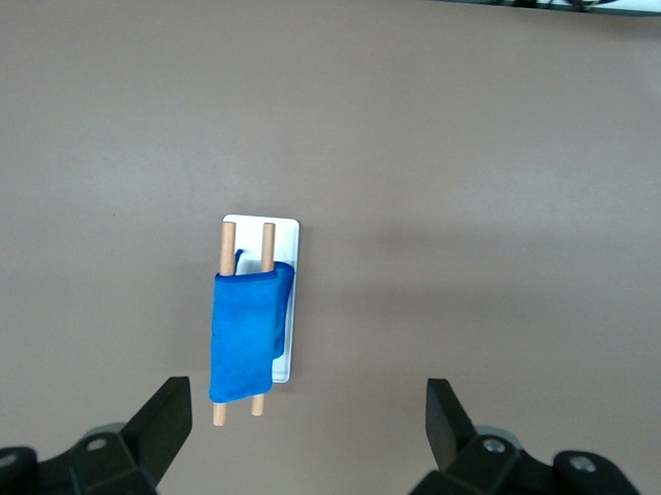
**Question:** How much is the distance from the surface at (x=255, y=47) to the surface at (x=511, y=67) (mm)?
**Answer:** roughly 366 millimeters

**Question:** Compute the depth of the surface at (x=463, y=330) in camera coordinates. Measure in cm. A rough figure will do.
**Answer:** roughly 60 centimeters

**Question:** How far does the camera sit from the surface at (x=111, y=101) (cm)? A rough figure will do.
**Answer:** roughly 56 centimeters

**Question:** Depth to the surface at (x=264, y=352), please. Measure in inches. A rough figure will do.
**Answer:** roughly 19 inches

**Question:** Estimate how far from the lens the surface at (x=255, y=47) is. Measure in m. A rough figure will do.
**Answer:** roughly 0.56 meters

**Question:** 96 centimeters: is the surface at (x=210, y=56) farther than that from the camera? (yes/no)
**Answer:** no

